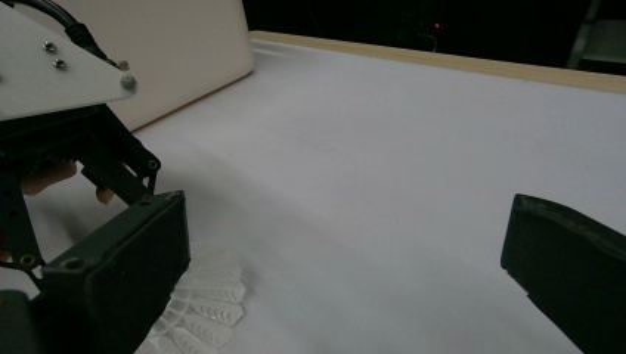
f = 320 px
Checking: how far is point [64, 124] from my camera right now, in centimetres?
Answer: 17 centimetres from the camera.
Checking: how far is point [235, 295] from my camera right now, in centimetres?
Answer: 19 centimetres from the camera.
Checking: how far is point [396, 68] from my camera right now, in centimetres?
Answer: 41 centimetres from the camera.
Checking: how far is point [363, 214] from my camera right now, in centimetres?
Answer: 22 centimetres from the camera.
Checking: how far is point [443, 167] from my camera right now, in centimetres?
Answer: 25 centimetres from the camera.
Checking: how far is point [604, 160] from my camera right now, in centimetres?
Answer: 23 centimetres from the camera.
